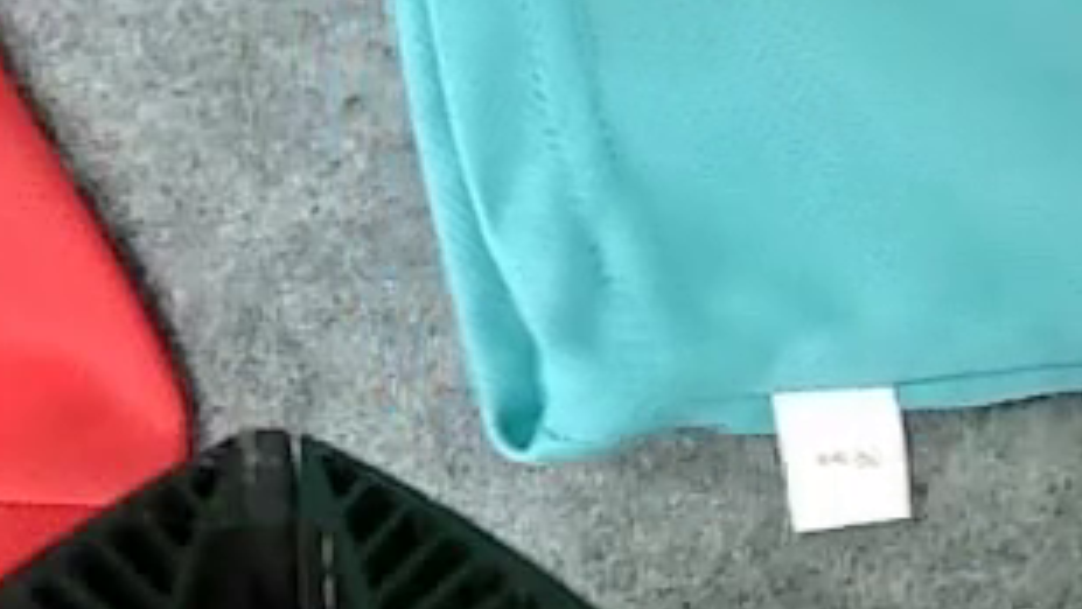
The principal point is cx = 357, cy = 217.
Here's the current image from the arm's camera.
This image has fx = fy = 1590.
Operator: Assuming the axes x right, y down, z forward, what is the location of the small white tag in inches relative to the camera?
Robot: 2.6, 1.2, 8.3
